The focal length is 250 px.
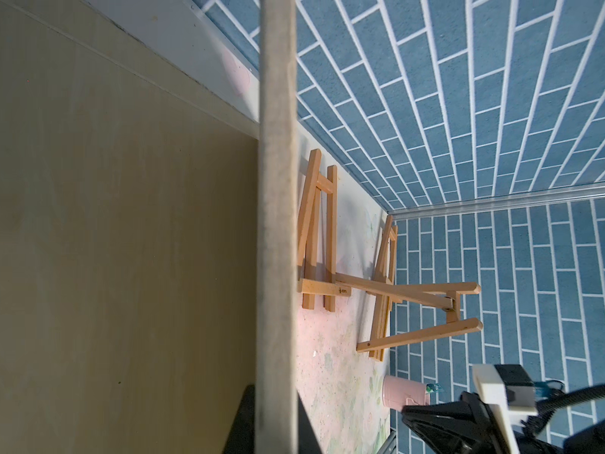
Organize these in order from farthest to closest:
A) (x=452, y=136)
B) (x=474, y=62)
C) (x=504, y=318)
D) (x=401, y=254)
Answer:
(x=401, y=254) → (x=504, y=318) → (x=452, y=136) → (x=474, y=62)

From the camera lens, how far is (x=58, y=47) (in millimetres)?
182

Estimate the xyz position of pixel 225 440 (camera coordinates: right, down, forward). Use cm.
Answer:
(-8.9, 23.1, 27.1)

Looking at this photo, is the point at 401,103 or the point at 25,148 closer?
the point at 25,148

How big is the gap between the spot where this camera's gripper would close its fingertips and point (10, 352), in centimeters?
18.7

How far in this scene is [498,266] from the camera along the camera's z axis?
2.935ft

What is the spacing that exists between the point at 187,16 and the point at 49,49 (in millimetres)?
163

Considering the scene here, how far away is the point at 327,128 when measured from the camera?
55.8 cm

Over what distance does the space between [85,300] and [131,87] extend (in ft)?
0.590

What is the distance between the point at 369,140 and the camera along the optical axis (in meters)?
0.599

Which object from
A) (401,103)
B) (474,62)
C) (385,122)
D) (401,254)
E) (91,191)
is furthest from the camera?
(401,254)

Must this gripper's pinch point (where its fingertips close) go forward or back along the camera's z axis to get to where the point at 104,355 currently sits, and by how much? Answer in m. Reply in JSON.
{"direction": "forward", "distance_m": 0.090}

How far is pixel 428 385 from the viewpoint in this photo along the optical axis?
808mm

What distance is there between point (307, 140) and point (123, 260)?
0.397 meters

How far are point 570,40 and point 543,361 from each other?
30.64 inches

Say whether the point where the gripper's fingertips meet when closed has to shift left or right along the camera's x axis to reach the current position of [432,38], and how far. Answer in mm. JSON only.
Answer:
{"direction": "right", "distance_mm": 179}

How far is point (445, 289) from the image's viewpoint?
0.534 metres

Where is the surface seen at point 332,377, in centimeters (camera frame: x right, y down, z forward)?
(6.1, 29.8, 53.1)

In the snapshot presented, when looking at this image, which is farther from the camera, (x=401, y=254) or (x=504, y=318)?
(x=401, y=254)

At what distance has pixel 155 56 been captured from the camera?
0.247 m

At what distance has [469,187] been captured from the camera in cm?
83.5

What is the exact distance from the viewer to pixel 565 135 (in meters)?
0.582

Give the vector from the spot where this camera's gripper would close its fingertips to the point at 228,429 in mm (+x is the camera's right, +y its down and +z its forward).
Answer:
(-75, 166, 186)

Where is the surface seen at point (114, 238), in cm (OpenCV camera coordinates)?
(-16.0, 0.9, 19.6)

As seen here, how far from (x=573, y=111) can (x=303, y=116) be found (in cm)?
45.6

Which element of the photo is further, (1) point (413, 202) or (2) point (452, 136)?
(1) point (413, 202)

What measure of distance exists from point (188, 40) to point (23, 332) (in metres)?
0.308
